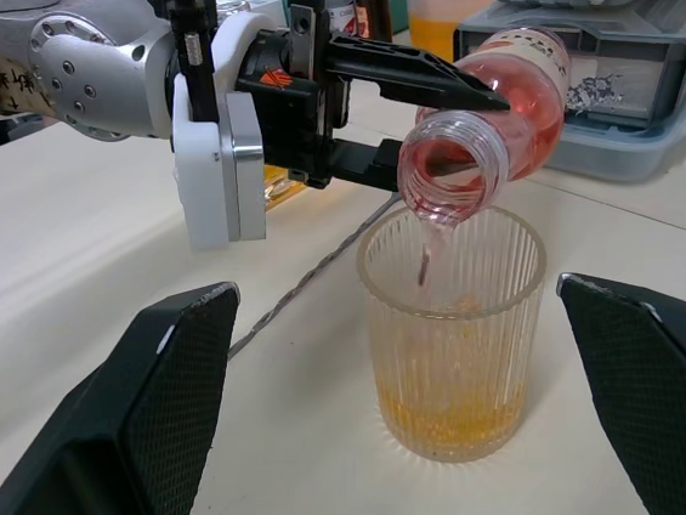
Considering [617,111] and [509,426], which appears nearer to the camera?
[509,426]

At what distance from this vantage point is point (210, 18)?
15.8 cm

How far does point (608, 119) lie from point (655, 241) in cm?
10.5

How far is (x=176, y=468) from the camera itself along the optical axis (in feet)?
0.226

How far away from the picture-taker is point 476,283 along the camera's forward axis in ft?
0.671

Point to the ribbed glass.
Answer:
(451,337)

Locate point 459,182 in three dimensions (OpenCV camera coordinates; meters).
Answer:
(0.044, -0.028, 0.179)

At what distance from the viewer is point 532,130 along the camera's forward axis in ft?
0.658

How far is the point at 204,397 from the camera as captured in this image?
0.080 m

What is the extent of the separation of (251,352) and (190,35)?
0.171m

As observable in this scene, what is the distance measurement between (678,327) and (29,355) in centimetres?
32.3

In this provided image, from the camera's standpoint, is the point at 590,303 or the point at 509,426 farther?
the point at 509,426

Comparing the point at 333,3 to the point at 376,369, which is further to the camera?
the point at 333,3

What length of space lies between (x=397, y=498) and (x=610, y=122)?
303 mm

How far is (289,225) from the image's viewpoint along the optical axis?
35.4 centimetres

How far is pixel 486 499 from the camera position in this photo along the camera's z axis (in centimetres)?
19.3

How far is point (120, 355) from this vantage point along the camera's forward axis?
0.219 feet

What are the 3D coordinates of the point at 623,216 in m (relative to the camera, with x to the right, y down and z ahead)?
(0.189, -0.027, 0.315)
